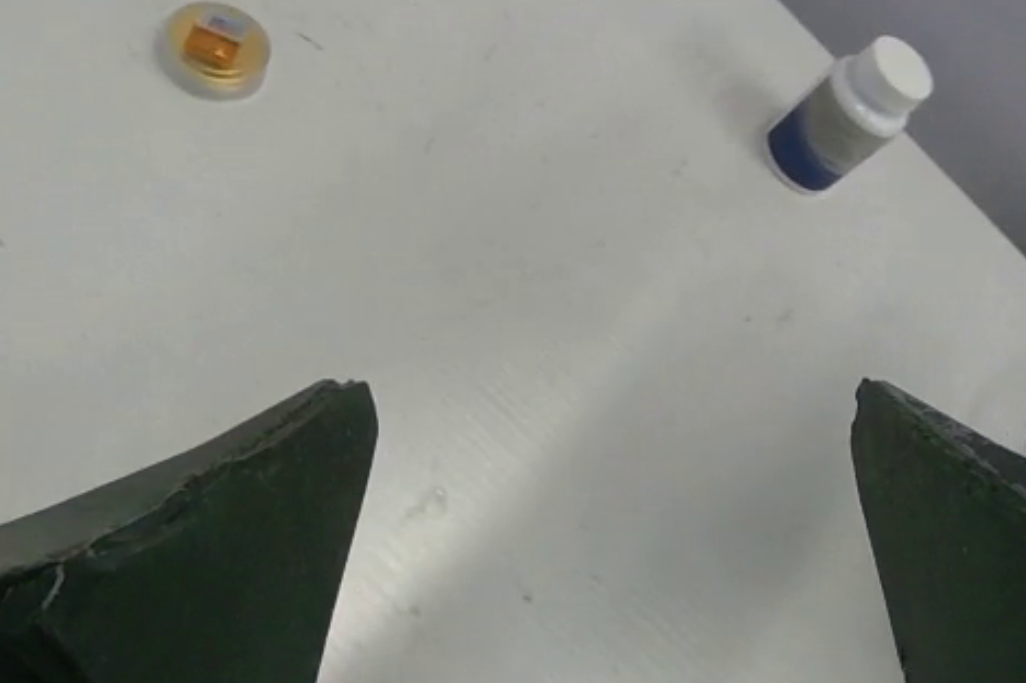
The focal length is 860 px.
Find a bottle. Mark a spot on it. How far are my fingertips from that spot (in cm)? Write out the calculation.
Where the fingertips would meet: pixel (607, 399), depth: about 14.9 cm
Bottle: pixel (871, 90), depth: about 43.1 cm
Forward = object depth - fingertip depth = 43.1 - 14.9 = 28.2 cm
Right of the fingertips: about 13.3 cm
Down from the fingertips: about -12.1 cm
Straight-line distance = sqrt(forward^2 + right^2 + down^2) = sqrt(28.2^2 + 13.3^2 + (-12.1)^2) = 33.4 cm
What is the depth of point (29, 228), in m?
0.291
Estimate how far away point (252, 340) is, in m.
0.311
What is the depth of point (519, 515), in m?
0.331
